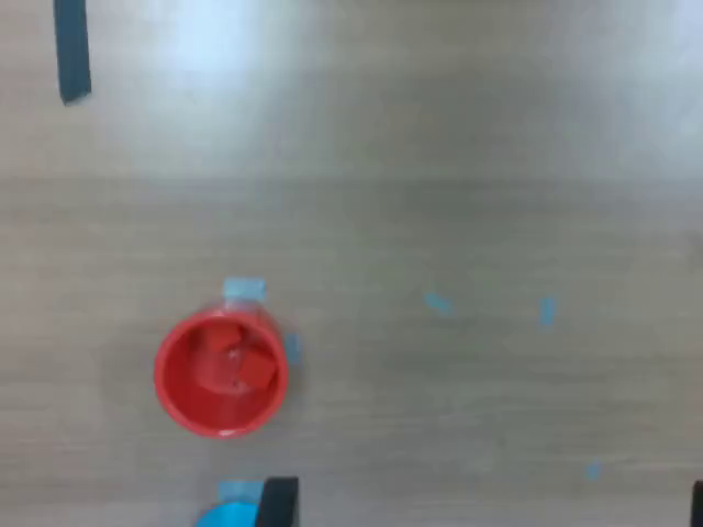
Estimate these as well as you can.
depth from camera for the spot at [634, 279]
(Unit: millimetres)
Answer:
I'd estimate 565 mm.
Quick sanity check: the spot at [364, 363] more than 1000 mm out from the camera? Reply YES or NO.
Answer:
NO
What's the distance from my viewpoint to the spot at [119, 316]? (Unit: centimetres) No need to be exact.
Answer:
It's about 54 cm away.
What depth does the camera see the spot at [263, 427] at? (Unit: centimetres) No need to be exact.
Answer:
57 cm.
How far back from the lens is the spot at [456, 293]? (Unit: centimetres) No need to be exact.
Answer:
Roughly 56 cm from the viewpoint.
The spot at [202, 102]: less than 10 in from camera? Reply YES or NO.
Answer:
NO
